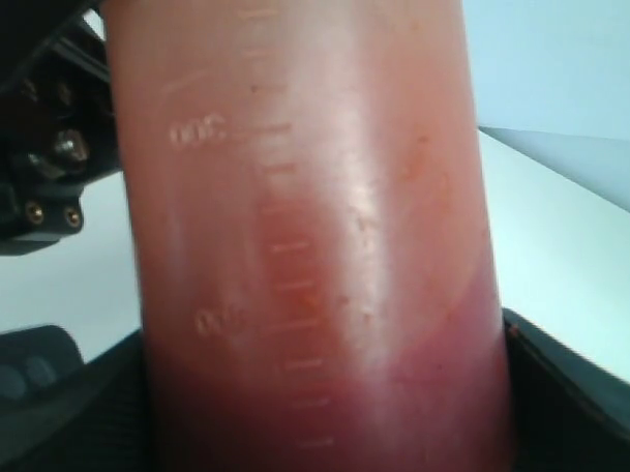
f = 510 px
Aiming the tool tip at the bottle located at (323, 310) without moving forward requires 3 mm to the left and 37 mm up.
